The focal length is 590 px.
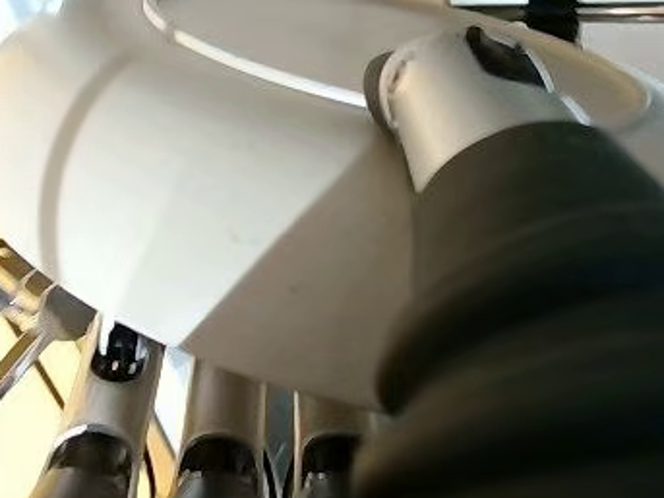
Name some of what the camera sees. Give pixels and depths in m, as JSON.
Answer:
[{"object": "white plate", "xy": [190, 165], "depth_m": 0.087}]

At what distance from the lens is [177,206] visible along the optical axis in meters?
0.087

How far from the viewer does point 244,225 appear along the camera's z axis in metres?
0.084

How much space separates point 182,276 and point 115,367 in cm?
3.0

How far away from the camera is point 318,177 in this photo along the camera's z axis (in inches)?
3.32

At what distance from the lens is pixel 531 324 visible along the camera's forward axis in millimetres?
51

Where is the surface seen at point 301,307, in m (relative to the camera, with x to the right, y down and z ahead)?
(-0.005, 0.008, 0.084)

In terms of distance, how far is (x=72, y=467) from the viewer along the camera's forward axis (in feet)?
0.294

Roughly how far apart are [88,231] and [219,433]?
0.042 meters

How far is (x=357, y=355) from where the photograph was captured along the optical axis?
0.279ft

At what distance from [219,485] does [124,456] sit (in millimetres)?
16

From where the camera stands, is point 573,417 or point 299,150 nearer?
point 573,417

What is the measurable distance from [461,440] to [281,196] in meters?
0.045

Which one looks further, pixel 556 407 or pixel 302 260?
pixel 302 260

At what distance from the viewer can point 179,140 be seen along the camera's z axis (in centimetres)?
8.9

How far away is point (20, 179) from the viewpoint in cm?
9.7

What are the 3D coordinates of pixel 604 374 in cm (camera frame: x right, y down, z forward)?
(2.0, 0.9, 4.7)
